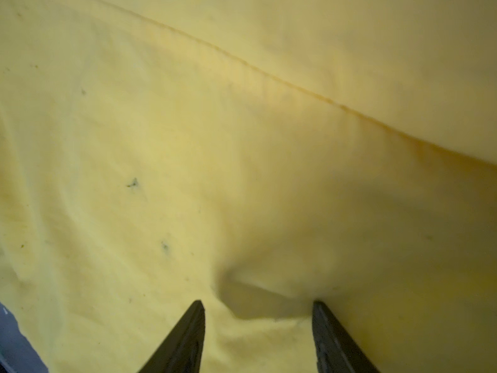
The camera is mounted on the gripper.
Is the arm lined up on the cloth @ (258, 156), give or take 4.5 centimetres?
no

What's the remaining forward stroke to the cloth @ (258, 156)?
approximately 1.9 centimetres

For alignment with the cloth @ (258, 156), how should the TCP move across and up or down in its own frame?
right by 0.1 centimetres, up by 6.1 centimetres

